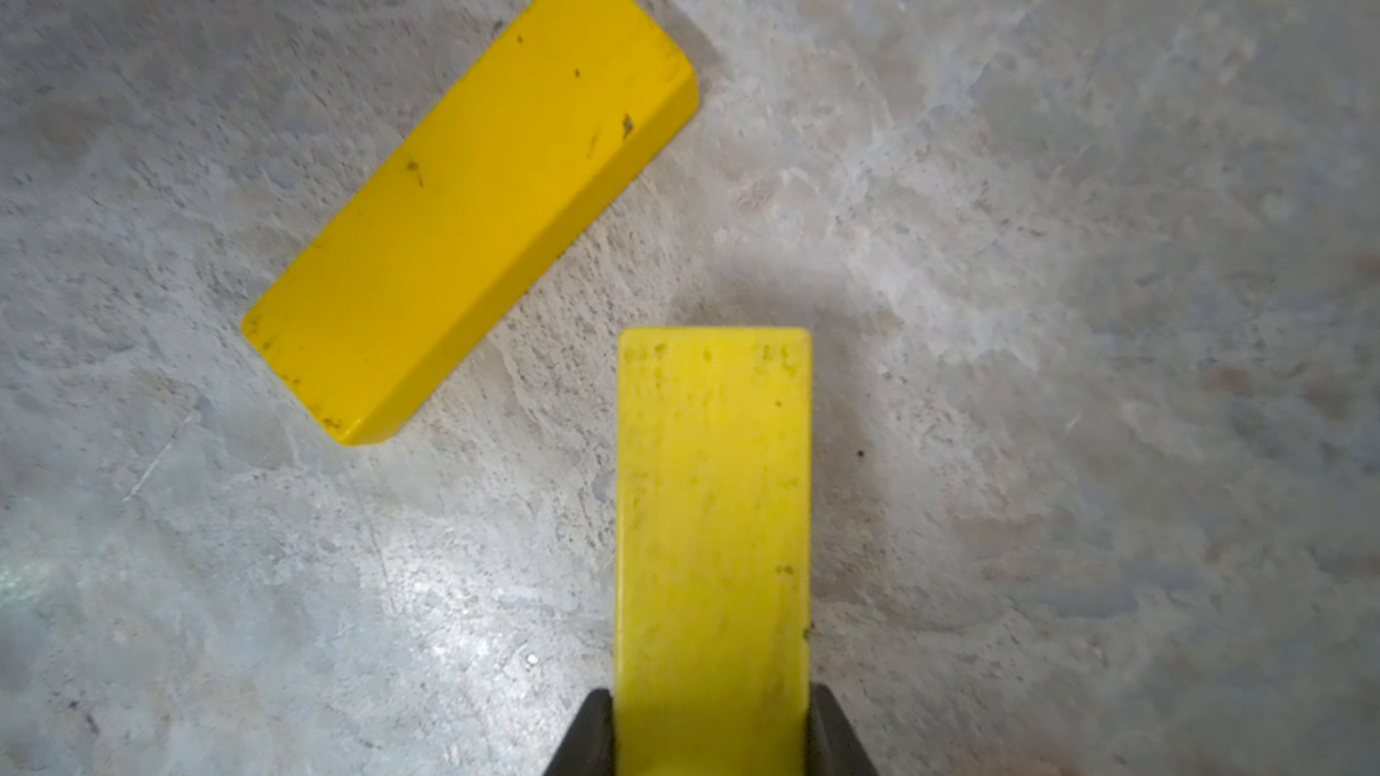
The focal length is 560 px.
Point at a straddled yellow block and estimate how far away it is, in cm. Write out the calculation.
Position in the image: (715, 389)
Edges: (617, 595), (808, 596)
Apparent span = sqrt((808 - 617)**2 + (596 - 595)**2) = 191 px
True span ~ 2.8 cm
Distance from the camera = focal length * true span / apparent span = 560 * 2.8 / 191 = 8.2 cm
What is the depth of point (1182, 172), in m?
0.113
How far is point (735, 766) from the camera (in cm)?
8.2
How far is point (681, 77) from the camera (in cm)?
10.3
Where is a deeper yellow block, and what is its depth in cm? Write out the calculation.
Position in the image: (565, 107)
Edges: (298, 397), (648, 18)
Apparent span = sqrt((648 - 298)**2 + (397 - 18)**2) = 516 px
True span ~ 9.2 cm
Distance from the camera = focal length * true span / apparent span = 560 * 9.2 / 516 = 10.0 cm
